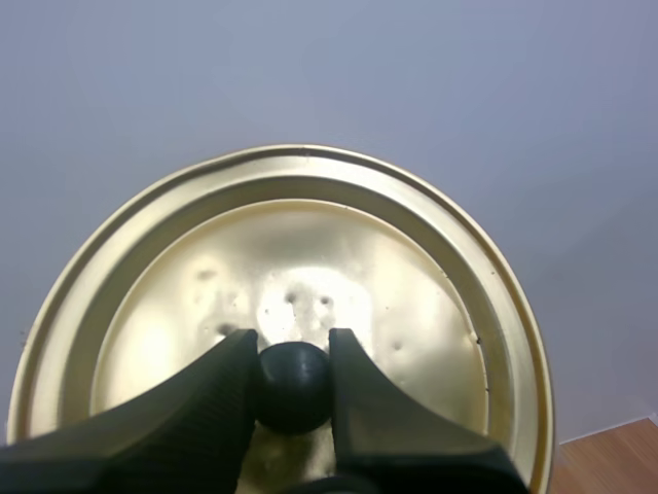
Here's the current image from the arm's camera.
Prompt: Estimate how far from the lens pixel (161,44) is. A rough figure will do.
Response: approximately 18 cm

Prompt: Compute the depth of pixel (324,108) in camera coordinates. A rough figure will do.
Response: approximately 21 cm

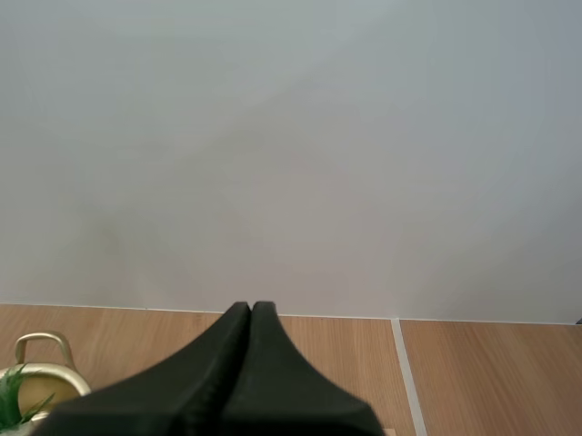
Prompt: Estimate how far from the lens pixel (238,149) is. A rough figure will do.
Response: approximately 31 cm

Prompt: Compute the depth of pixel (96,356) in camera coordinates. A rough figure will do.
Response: approximately 44 cm

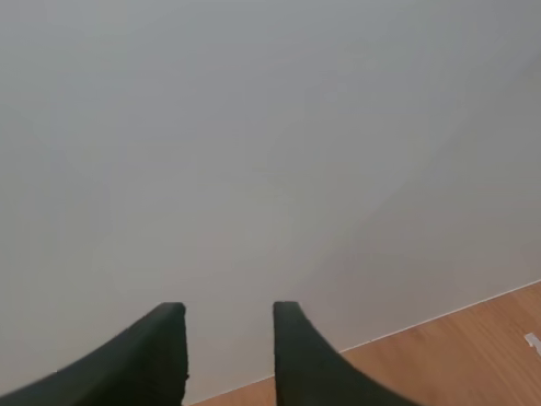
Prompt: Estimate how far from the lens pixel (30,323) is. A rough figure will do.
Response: approximately 36 cm

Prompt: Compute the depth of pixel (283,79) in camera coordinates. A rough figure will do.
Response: approximately 29 cm

